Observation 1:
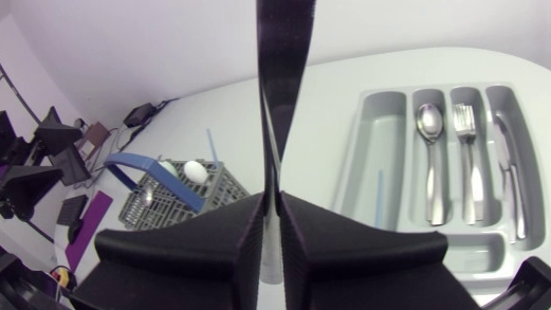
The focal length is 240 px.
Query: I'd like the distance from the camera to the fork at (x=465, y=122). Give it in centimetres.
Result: about 28.9 cm
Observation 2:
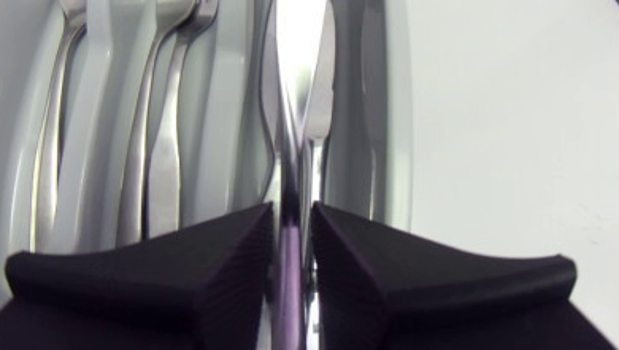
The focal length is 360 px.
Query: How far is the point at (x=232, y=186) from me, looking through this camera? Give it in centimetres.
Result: about 13.9 cm
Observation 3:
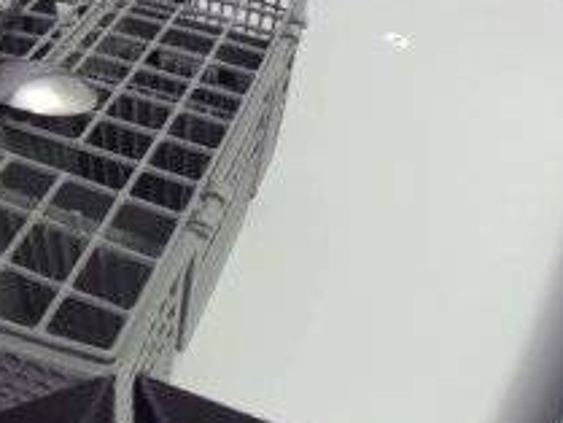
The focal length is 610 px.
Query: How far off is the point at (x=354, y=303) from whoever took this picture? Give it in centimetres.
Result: about 30.6 cm
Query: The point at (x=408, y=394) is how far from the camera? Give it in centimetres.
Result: about 28.0 cm
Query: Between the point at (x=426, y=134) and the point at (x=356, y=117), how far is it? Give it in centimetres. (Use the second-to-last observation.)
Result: about 4.5 cm
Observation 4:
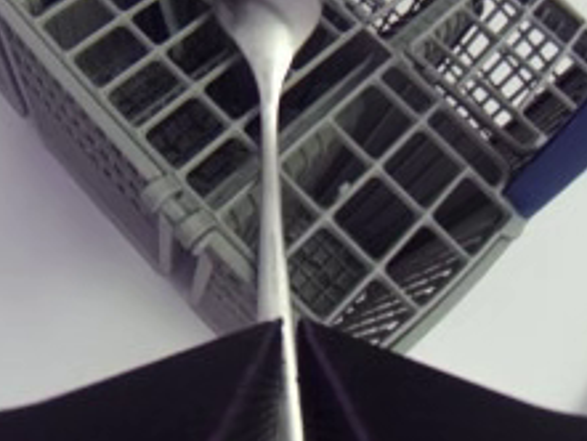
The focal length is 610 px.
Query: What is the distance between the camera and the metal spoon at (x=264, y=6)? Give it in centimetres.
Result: about 14.7 cm
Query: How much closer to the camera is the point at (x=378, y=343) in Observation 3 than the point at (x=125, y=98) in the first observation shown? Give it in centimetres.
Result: 99.4 cm
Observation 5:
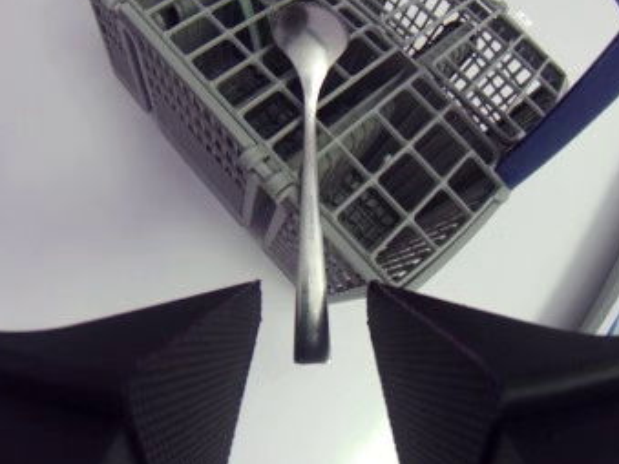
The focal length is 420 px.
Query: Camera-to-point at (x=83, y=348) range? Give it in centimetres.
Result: about 5.1 cm
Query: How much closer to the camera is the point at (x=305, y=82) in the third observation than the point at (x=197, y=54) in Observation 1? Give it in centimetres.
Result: 38.6 cm
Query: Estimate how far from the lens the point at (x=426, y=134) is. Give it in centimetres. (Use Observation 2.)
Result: about 17.7 cm
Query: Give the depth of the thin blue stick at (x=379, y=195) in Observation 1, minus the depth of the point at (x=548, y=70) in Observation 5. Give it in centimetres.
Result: 15.1 cm
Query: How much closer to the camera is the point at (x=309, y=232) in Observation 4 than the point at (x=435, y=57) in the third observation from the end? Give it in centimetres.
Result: 31.7 cm
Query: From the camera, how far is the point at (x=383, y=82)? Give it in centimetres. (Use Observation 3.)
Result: about 42.4 cm
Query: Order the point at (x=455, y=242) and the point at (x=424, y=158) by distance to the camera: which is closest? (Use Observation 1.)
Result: the point at (x=455, y=242)
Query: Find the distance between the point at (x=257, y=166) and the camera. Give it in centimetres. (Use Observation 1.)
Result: about 48.2 cm
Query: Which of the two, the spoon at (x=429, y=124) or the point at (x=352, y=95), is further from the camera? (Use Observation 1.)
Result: the point at (x=352, y=95)
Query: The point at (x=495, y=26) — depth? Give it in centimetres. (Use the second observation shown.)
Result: about 19.4 cm
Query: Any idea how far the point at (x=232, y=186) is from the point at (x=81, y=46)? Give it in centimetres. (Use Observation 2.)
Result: about 11.8 cm
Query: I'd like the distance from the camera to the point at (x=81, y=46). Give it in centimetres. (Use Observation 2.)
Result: about 15.7 cm
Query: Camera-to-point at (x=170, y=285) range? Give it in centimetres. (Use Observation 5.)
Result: about 22.8 cm
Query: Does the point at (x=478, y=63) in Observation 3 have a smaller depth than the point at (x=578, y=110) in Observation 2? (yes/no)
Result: no
